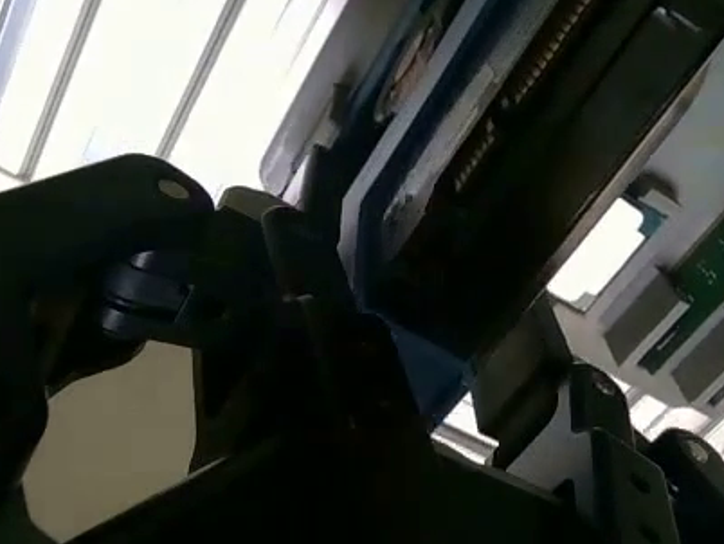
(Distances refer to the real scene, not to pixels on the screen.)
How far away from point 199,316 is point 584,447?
0.058 metres

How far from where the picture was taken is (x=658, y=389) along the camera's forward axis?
28.9 cm

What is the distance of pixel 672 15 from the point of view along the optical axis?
8.2cm

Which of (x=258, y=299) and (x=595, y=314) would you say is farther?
(x=595, y=314)

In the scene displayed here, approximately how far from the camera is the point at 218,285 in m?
0.104

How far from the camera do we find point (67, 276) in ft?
0.283

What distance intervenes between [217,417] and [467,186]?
1.86 inches

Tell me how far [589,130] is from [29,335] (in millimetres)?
70

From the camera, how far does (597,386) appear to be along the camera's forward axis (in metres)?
0.119

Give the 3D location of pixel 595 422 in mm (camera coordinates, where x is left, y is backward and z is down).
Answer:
(-36, -108, 23)

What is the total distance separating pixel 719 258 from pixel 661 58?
0.184 metres

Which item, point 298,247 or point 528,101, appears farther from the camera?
point 298,247

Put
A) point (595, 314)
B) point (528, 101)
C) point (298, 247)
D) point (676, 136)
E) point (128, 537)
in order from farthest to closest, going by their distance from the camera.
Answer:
point (595, 314) > point (676, 136) > point (298, 247) > point (528, 101) > point (128, 537)

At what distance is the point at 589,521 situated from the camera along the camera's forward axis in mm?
85

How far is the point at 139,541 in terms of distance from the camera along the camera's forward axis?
6.6 centimetres

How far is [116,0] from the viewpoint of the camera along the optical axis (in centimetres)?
23.2

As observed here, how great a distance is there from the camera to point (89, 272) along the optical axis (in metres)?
0.090

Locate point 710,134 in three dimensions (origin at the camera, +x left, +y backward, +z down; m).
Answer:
(-0.118, -0.236, -0.047)

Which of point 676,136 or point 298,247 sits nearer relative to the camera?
point 298,247

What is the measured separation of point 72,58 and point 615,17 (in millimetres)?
208

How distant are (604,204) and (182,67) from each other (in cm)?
18.3

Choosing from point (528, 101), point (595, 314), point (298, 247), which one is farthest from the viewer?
point (595, 314)

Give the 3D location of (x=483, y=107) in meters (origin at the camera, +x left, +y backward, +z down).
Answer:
(-0.016, -0.096, -0.022)
